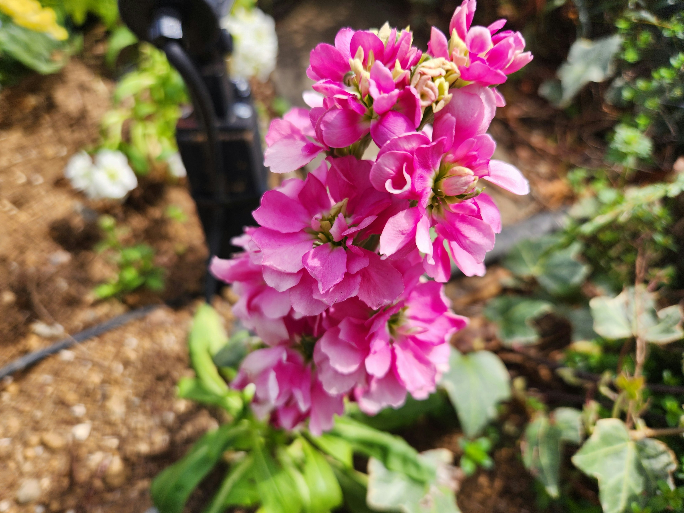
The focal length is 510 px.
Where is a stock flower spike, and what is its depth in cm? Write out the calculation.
Pixel: (371, 219)
Opposite edges: (293, 427), (467, 0)
Span in the image = √((467 - 293)² + (427 - 0)²) = 461 px
Physical span ≈ 14.6 cm
Depth = focal length × physical span / span in the image = 510 × 14.6 / 461 = 16.2 cm
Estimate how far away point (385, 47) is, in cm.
15.8
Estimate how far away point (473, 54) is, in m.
0.154
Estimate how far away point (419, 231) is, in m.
0.148
